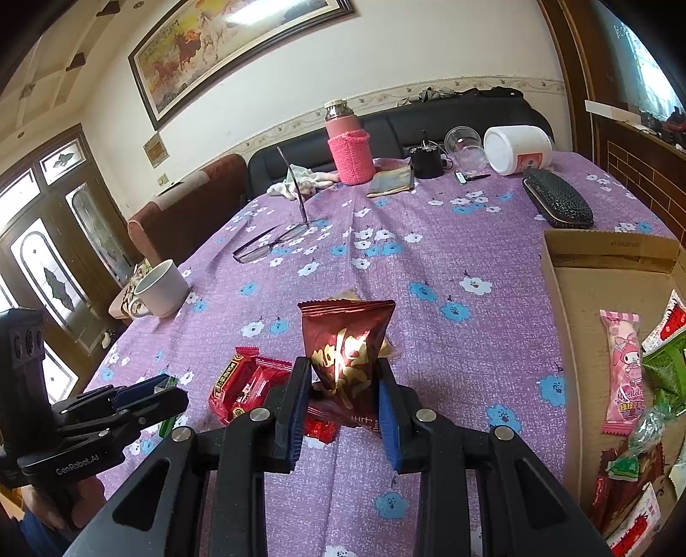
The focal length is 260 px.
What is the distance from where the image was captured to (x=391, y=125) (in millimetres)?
1171

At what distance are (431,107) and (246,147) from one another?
1.311 metres

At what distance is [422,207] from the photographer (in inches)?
13.50

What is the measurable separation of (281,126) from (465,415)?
1888mm

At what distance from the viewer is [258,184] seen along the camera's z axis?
5.066ft

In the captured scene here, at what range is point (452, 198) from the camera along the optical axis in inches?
13.36

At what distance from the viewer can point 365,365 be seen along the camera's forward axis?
0.101m

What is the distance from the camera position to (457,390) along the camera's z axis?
0.482ft

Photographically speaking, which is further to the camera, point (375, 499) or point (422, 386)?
point (422, 386)

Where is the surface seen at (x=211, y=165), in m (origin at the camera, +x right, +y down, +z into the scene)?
(-0.876, -0.898, 1.495)

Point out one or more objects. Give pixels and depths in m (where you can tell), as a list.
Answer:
- pink packet (621,368)
- cardboard box (591,274)
- dark red foil snack bag (347,351): 0.104 m

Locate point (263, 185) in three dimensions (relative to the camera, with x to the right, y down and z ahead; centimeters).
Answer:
(-47.9, -70.4, 153.2)

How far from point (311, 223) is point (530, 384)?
15.16 inches

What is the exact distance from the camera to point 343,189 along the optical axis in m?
0.513

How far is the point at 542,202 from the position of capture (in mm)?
232

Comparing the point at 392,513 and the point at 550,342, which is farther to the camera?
the point at 550,342

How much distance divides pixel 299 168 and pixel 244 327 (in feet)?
1.655

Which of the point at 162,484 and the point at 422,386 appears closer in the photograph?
the point at 162,484
